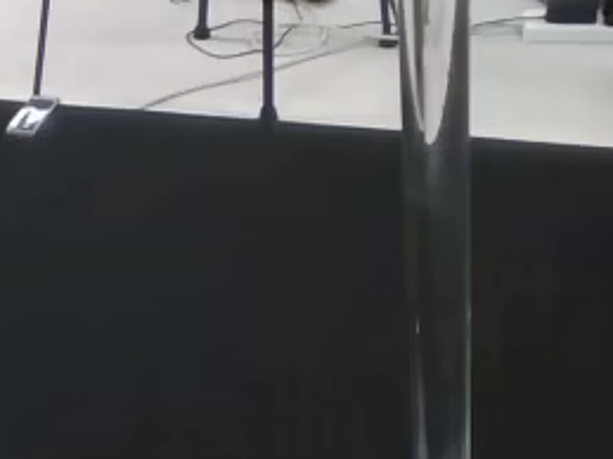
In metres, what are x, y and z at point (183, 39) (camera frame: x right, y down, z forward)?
(-0.233, -0.362, 2.718)

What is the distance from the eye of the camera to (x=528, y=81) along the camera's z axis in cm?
253.4

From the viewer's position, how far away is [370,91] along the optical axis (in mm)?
2533

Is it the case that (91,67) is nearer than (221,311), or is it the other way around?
(221,311)

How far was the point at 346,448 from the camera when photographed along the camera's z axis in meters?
0.616

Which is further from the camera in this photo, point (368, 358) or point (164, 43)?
point (164, 43)

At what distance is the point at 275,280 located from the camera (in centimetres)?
71.9

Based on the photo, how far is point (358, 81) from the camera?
256.8cm

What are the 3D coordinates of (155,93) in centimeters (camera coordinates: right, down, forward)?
(-26.7, -24.1, 253.7)

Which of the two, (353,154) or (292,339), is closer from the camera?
(292,339)

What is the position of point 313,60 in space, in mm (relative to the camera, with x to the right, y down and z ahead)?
(13, -311, 2642)

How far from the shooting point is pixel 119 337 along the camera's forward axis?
2.229 ft

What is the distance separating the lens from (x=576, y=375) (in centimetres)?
65.7

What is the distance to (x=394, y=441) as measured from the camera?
61.9 centimetres

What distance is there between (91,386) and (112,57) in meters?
2.059

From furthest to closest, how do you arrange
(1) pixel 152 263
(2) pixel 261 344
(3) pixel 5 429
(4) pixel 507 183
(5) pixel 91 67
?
1. (5) pixel 91 67
2. (4) pixel 507 183
3. (1) pixel 152 263
4. (2) pixel 261 344
5. (3) pixel 5 429

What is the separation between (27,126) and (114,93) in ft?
5.580

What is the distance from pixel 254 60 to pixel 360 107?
26.4 centimetres

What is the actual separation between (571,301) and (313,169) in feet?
0.577

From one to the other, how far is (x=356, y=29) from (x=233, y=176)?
1975mm

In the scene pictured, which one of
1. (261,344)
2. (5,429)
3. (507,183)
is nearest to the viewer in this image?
(5,429)

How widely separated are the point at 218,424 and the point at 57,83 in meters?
2.008

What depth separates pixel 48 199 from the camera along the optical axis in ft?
2.572
